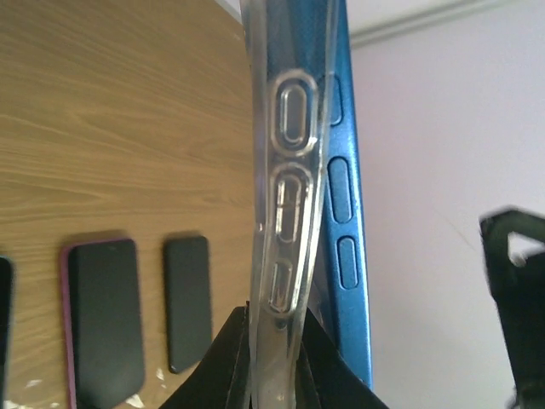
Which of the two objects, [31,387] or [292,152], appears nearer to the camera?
[292,152]

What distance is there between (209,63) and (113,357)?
0.380 meters

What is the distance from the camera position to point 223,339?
0.238 feet

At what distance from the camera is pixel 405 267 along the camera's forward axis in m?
0.651

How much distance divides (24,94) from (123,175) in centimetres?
10.2

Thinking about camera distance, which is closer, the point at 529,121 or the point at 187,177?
the point at 187,177

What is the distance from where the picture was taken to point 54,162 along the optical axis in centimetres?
26.5

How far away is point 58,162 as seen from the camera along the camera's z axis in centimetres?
26.8

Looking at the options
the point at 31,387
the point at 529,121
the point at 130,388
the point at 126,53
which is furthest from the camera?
the point at 529,121

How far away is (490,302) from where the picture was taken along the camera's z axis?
1.929 ft

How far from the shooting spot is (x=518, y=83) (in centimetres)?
56.3

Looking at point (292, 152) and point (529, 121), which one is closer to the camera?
point (292, 152)

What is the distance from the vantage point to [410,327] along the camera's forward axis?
64.9cm

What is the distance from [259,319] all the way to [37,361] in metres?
0.257

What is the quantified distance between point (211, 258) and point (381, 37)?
21.62 inches

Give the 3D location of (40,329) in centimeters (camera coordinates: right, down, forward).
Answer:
(-17.2, 9.0, 24.6)

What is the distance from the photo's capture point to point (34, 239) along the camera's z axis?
9.76 inches

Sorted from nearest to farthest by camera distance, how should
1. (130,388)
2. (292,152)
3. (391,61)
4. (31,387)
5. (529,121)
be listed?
1. (292,152)
2. (31,387)
3. (130,388)
4. (529,121)
5. (391,61)

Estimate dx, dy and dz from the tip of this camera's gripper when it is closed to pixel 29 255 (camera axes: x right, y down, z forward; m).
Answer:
(-0.179, 0.001, 0.149)

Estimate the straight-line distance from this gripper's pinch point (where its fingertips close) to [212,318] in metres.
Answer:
0.359

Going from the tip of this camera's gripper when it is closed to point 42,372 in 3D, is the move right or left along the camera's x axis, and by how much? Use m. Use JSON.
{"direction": "left", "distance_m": 0.171}

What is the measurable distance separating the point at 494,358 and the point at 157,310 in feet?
1.938

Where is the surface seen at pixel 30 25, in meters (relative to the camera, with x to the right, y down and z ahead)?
(-0.187, -0.141, 0.257)

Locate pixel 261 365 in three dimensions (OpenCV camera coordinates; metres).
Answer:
(-0.002, 0.036, 0.075)

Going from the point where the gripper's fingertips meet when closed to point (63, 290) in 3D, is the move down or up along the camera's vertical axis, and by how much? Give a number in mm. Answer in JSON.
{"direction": "down", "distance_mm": 31}

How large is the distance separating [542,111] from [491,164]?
10.9 centimetres

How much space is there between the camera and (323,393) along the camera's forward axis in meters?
0.054
